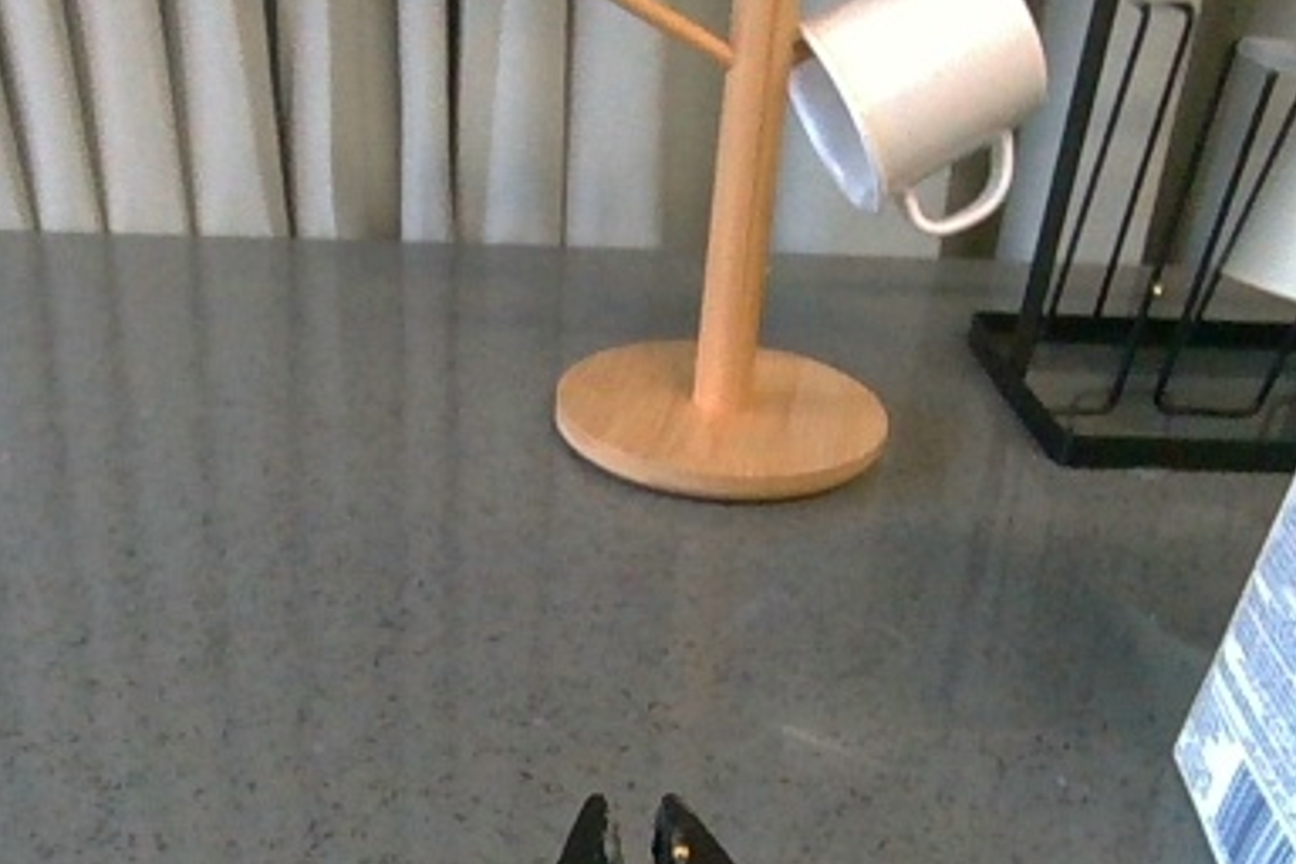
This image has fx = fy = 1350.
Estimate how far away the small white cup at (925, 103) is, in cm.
47.5
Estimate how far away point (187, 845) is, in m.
0.317
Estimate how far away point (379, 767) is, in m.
0.345
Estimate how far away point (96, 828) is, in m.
0.322
